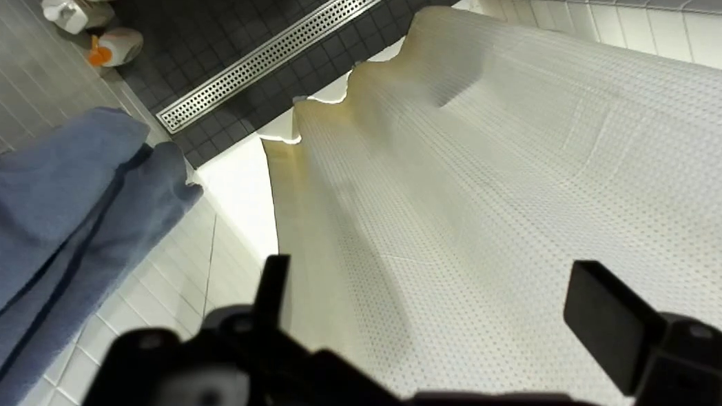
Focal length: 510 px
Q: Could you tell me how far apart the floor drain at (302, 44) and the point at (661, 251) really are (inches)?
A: Roughly 44.7 in.
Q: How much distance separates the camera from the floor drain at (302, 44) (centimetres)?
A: Around 141.6 cm.
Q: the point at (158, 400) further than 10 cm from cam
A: no
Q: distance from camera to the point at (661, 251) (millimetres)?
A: Close to 492 mm.
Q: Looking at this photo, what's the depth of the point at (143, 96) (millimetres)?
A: Somewhere near 1380 mm.
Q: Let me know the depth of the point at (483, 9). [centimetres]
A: Close to 142.2 cm.
